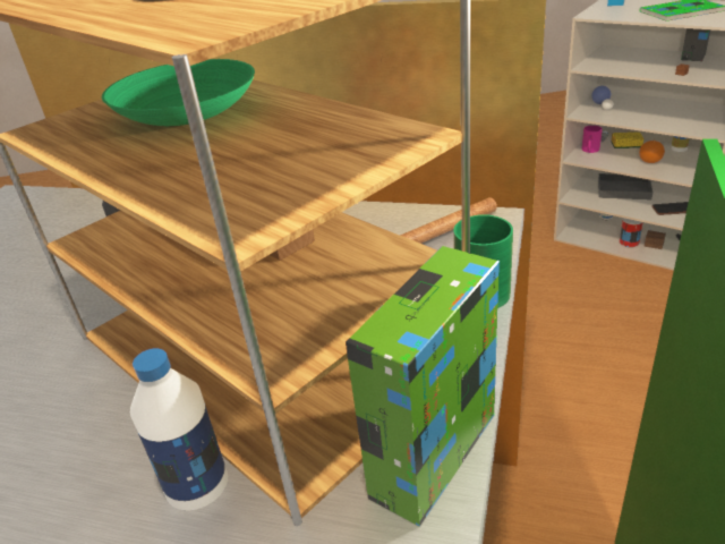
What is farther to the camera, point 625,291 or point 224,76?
point 625,291

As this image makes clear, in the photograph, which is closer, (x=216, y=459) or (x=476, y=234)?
(x=216, y=459)

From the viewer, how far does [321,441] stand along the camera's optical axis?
692 millimetres

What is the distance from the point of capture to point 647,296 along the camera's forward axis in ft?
7.390

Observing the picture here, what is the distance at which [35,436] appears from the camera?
0.747 m

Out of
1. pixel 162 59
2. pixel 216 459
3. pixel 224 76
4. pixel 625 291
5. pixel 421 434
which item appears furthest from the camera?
pixel 625 291

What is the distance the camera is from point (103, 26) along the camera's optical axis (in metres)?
0.453

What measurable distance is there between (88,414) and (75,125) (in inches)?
13.36

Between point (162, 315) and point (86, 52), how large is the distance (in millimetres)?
921

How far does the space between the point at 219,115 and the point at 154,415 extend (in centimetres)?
33.1

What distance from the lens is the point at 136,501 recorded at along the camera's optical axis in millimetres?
659

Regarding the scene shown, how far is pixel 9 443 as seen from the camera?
74.3cm

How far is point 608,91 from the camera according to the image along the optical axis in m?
2.331

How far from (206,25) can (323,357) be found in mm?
296

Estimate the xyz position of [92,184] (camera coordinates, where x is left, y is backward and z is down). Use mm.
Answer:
(248, -589, -81)

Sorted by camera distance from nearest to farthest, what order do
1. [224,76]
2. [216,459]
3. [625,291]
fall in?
1. [216,459]
2. [224,76]
3. [625,291]

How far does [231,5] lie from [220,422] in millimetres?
453

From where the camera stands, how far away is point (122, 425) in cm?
74.9

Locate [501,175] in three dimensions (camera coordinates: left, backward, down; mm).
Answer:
(-270, -1250, -189)

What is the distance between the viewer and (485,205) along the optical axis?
1044 millimetres

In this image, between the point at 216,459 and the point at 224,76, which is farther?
the point at 224,76

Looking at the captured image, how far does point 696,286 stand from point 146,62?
109.6cm

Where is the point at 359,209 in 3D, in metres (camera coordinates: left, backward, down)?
(0.005, -1.122, -0.110)
